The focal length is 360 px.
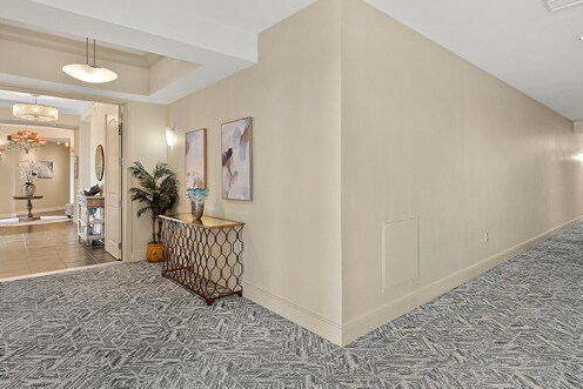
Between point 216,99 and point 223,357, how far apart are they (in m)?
3.11

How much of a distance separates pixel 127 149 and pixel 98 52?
4.84 feet

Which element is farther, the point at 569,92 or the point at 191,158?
the point at 569,92

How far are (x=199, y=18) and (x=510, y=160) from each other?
505cm

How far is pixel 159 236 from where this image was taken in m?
5.97

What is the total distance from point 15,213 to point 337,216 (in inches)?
519

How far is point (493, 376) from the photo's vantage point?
95.9 inches

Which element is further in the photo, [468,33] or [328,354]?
[468,33]

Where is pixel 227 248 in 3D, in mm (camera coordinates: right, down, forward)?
(-762, 639, 4307)

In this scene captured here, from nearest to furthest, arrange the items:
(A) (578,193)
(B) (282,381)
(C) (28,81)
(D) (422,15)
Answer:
(B) (282,381), (D) (422,15), (C) (28,81), (A) (578,193)

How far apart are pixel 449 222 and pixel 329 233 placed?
1.91 metres

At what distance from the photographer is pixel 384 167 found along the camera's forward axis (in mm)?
3283

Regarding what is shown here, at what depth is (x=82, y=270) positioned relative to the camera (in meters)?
5.24

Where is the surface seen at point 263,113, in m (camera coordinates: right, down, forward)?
(-0.29, -0.85, 3.70)

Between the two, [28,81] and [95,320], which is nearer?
[95,320]

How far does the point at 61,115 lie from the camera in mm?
9255

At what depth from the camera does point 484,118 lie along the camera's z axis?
485 centimetres

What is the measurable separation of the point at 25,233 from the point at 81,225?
2273 millimetres

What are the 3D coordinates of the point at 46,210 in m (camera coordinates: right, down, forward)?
(-8.96, 0.58, 13.28)

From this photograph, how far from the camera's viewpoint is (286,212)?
344 centimetres

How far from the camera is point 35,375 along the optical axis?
2.53 m

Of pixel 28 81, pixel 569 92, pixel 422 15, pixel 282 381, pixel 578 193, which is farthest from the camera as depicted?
pixel 578 193

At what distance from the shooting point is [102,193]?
23.4 feet
